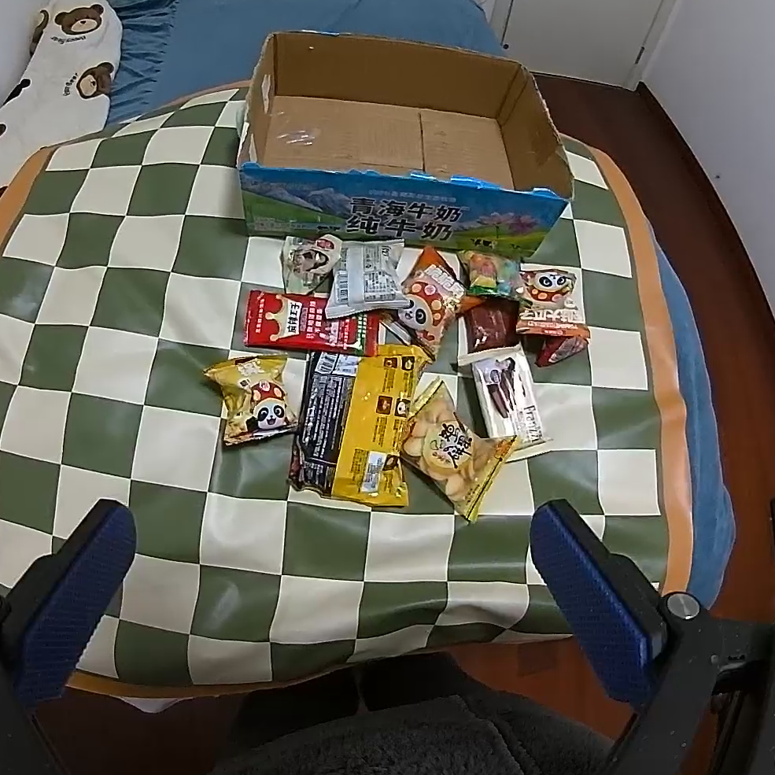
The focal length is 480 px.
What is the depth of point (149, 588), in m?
0.385
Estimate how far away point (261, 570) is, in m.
0.399
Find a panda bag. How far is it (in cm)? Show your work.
Position in the image: (253, 408)
Edge pixels: (244, 357), (258, 440)
Apparent size = √((258 - 244)² + (440 - 357)²) = 84 px
Real size ≈ 8.0 cm
Depth = focal length · real size / apparent size = 480 · 8.0 / 84 = 45.7 cm
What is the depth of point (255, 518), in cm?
41.6
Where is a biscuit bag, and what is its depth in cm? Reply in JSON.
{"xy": [450, 448], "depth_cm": 42.7}
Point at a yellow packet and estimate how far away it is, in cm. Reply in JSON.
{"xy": [377, 426], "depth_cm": 42.9}
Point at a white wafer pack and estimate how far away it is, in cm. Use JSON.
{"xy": [509, 396], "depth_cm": 44.8}
